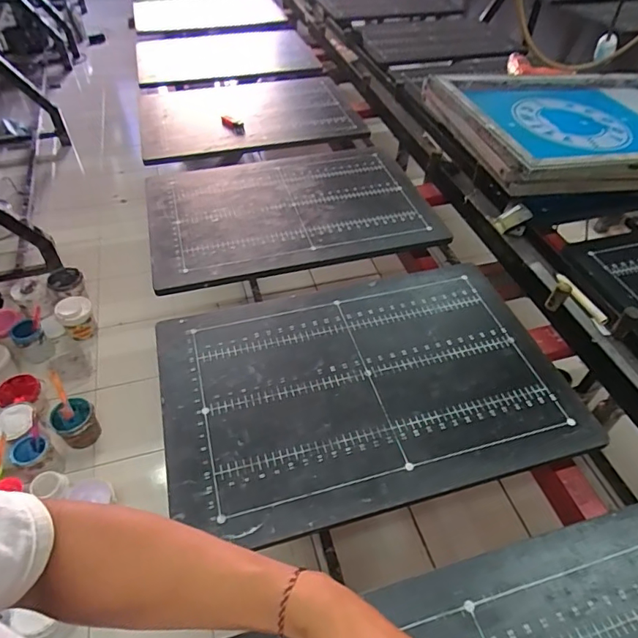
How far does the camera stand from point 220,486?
0.609 m

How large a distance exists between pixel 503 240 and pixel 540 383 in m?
0.306

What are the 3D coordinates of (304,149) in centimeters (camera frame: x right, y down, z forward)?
(-3.7, -42.1, 117.7)

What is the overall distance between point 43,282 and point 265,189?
1.284 m

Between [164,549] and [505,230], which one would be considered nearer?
[164,549]

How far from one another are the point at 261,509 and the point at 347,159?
2.688ft

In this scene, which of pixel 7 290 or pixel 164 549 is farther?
pixel 7 290

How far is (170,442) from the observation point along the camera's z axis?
2.125 feet

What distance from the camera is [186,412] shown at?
2.250 ft

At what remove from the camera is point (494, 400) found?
27.25 inches

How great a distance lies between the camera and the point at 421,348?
756 mm

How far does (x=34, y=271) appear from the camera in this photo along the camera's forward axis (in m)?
1.934

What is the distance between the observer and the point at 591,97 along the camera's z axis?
3.776 feet

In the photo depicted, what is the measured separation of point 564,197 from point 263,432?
0.757 m

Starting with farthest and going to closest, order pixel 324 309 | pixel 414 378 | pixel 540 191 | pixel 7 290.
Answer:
1. pixel 7 290
2. pixel 540 191
3. pixel 324 309
4. pixel 414 378

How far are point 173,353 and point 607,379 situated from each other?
675 mm

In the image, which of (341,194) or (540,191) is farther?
(341,194)

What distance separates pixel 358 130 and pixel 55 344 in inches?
55.00

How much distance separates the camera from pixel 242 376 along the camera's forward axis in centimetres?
72.8

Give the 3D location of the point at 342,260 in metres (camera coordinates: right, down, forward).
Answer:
(0.046, -0.114, 0.915)

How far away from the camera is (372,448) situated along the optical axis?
646 millimetres

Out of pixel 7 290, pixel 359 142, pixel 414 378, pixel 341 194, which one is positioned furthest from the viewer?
pixel 7 290

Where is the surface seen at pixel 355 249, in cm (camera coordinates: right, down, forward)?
(7.0, -13.5, 91.6)
